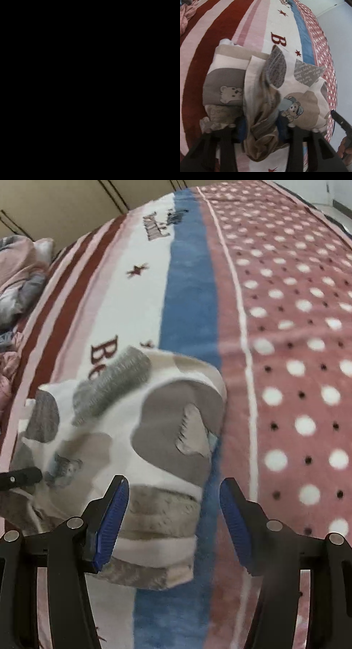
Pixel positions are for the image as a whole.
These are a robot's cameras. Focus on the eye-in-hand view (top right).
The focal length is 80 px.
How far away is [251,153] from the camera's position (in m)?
0.079

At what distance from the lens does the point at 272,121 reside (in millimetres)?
94

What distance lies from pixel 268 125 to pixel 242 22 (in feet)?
0.800

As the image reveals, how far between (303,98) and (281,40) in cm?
17.2

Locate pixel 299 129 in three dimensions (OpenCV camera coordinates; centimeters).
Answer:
(3.6, 4.5, 7.1)

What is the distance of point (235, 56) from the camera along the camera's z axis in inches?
4.60

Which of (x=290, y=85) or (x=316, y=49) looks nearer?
(x=290, y=85)

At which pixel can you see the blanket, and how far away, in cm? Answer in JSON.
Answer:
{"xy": [200, 43], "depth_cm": 11.6}

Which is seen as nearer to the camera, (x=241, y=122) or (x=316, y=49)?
(x=241, y=122)

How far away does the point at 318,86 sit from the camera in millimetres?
167

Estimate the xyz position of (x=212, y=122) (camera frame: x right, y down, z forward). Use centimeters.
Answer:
(-7.1, 4.9, 8.3)

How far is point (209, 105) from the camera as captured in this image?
0.312 feet

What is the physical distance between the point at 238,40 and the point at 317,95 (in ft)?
0.719

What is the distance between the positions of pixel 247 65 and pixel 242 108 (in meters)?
0.066

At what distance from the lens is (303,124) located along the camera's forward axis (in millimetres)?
134

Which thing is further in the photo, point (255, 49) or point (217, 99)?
point (255, 49)

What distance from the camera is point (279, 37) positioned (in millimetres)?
207

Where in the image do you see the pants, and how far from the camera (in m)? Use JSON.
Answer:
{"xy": [230, 84], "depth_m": 0.114}

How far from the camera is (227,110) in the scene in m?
0.103
